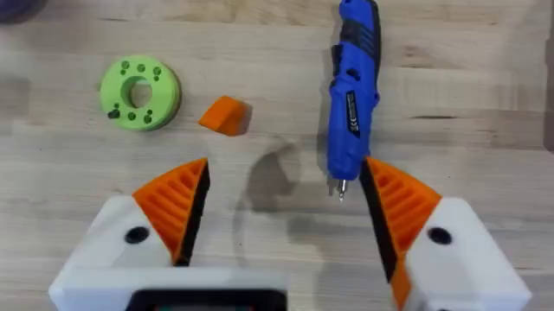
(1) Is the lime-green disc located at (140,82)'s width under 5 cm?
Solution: nope
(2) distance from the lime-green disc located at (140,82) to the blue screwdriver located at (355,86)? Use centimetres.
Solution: ~25.5 cm
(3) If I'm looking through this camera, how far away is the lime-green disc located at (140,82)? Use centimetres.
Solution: ~38.5 cm
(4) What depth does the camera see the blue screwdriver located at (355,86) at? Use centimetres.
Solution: ~33.7 cm
